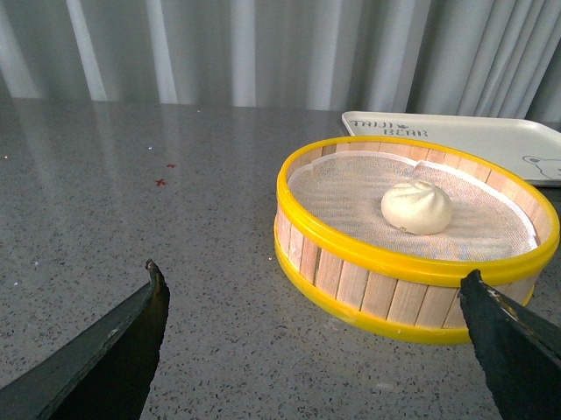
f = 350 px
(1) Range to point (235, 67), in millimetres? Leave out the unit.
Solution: 680
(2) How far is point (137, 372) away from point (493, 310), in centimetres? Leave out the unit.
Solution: 8.7
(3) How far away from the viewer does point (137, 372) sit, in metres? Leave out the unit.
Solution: 0.081
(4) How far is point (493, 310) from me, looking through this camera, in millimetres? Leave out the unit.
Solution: 85
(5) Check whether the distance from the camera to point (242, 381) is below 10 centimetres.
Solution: No
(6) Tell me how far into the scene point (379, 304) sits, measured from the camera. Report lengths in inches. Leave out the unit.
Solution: 8.9
